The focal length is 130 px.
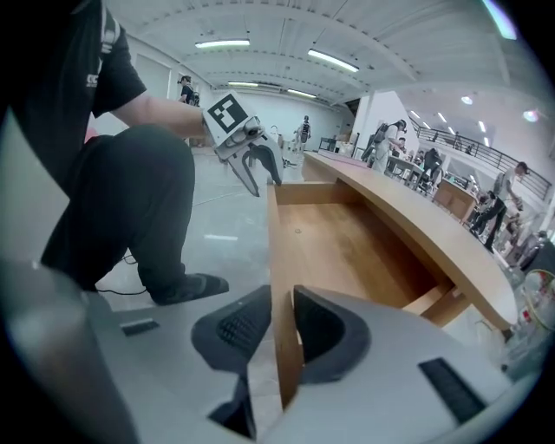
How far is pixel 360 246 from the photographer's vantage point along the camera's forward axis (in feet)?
0.695

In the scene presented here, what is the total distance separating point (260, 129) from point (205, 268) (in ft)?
1.905

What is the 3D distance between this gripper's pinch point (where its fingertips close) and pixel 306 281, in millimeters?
79

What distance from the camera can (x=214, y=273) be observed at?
508mm

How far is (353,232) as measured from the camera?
241mm

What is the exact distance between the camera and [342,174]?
11.70 inches

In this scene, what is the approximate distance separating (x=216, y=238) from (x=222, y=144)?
58.4 cm

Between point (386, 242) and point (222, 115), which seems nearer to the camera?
point (222, 115)

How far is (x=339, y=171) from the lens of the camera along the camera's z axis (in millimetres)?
313

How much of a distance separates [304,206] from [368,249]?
20.5cm

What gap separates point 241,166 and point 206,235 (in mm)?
597

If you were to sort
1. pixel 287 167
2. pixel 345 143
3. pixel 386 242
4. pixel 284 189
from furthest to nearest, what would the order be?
pixel 345 143 → pixel 287 167 → pixel 284 189 → pixel 386 242

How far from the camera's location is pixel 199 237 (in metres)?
0.658

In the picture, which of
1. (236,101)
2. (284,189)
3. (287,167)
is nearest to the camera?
(236,101)

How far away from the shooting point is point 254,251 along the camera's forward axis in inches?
25.46

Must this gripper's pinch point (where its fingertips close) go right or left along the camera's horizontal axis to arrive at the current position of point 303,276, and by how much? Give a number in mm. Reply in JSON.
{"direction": "right", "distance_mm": 36}

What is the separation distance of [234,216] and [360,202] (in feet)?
2.470

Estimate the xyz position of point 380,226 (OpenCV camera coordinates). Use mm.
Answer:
(224, 17, 258)

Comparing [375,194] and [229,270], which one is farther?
[229,270]

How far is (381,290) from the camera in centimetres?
14.7

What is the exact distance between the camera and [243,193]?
116.2 cm

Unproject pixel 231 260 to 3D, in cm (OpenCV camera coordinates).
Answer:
(-24.2, 19.6, 58.0)

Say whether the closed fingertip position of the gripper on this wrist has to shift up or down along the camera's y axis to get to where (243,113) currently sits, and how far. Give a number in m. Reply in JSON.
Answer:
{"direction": "up", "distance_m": 0.236}

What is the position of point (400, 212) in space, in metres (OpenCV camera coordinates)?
(0.169, -0.009, 0.150)

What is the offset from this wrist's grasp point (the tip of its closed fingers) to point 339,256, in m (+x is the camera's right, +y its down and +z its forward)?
(0.099, 0.007, 0.091)

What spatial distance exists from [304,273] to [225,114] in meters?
0.279

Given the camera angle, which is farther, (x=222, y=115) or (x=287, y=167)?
(x=287, y=167)
